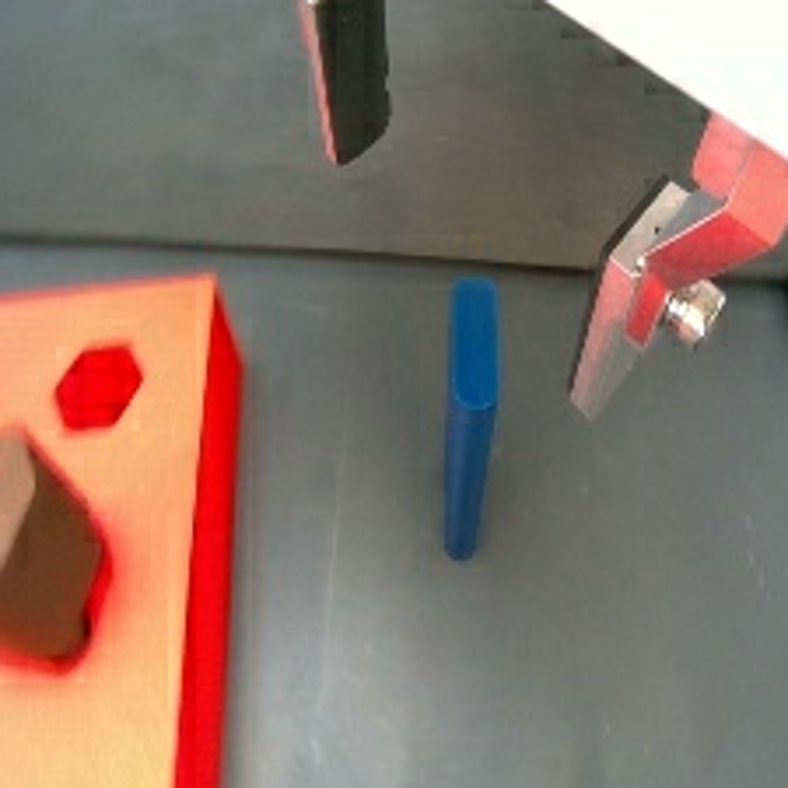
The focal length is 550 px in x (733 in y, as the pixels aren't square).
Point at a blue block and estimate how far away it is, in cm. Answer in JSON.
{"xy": [474, 362], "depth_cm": 17.3}
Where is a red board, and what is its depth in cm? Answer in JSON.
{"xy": [155, 457], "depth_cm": 21.1}
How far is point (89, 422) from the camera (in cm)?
23.9
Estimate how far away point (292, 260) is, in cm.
32.4
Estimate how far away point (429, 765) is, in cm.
21.1
